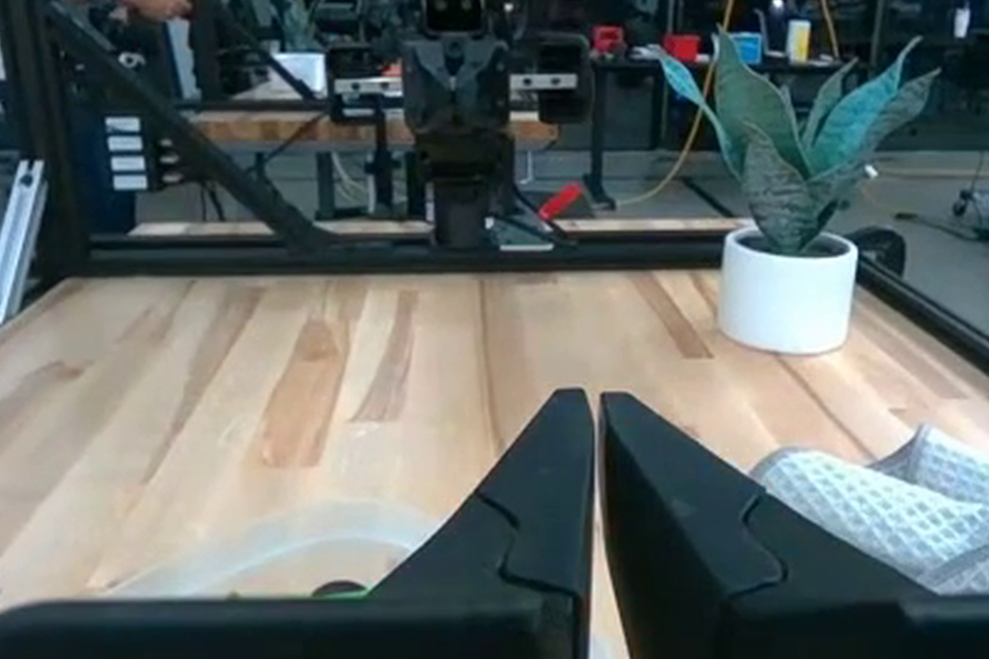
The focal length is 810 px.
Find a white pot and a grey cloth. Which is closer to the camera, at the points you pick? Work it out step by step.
White pot: at (784, 301), depth ~ 59.2 cm
Grey cloth: at (940, 511), depth ~ 34.4 cm
Depths: 34.4 < 59.2
Closer: grey cloth
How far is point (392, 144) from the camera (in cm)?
179.1
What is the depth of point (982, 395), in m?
0.542
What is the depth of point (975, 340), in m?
0.596
